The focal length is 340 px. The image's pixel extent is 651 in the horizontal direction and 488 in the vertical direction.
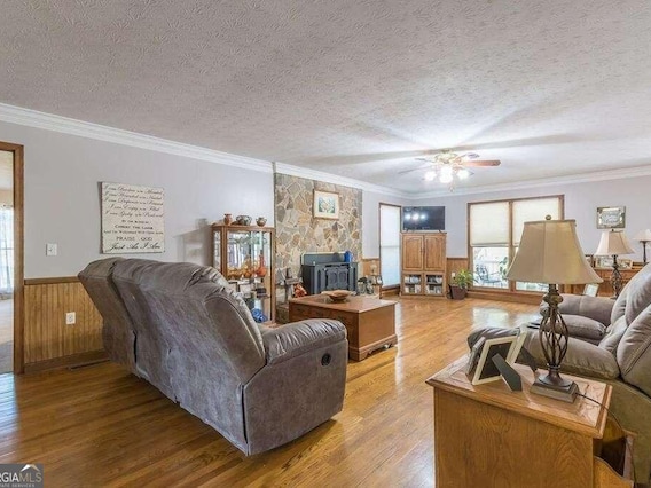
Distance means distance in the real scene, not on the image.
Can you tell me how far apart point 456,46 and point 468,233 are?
19.3 feet

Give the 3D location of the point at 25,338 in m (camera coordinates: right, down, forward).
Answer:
(-2.81, 0.89, 3.32)

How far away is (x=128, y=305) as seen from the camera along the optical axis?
254cm

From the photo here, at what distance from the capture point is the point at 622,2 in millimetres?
1735

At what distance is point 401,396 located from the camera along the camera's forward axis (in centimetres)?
268

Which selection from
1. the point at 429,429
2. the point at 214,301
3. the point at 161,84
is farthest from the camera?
the point at 161,84

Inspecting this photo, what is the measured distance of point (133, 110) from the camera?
325 centimetres

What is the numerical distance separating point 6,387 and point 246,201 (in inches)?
126

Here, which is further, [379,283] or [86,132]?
[379,283]

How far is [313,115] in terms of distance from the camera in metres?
3.34

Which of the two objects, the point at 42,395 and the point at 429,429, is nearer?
the point at 429,429

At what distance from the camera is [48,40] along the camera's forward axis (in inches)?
84.8

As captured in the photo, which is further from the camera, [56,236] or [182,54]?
[56,236]

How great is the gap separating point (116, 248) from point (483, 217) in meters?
6.70

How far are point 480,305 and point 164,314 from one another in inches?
231

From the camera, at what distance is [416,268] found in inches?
294

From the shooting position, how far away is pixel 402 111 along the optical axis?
10.5ft

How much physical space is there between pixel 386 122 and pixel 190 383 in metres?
2.88

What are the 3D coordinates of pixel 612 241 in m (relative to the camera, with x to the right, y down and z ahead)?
(3.17, -0.03, 3.67)

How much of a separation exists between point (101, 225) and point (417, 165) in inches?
169

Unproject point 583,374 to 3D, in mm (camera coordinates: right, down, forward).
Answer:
(1269, 638, 1638)

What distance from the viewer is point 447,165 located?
436cm

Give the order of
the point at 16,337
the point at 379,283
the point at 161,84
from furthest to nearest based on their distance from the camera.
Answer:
the point at 379,283 → the point at 16,337 → the point at 161,84
